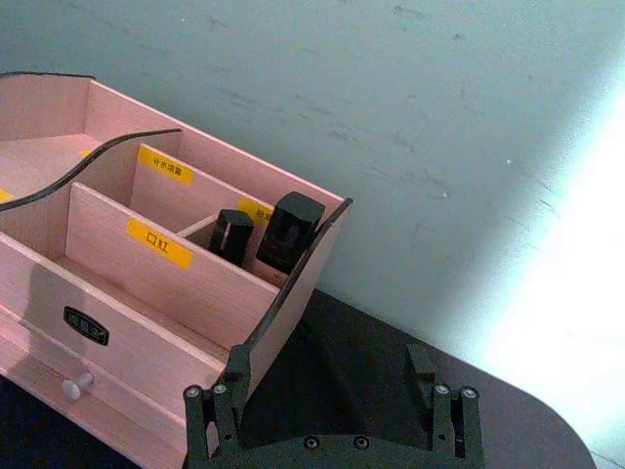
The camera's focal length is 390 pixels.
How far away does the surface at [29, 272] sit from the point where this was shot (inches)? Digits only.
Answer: 8
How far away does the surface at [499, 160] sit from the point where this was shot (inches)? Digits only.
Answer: 14
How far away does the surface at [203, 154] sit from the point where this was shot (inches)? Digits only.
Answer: 13
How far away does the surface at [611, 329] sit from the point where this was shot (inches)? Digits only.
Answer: 15
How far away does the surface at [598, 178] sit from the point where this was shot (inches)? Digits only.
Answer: 13
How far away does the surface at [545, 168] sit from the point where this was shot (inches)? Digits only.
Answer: 14
